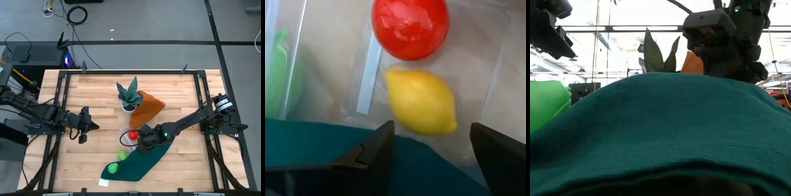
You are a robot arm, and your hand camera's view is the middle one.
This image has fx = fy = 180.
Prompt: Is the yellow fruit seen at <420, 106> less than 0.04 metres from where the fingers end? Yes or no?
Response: Yes

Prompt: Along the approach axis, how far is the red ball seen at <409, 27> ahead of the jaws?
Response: 24 millimetres

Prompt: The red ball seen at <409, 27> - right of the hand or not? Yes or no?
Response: No

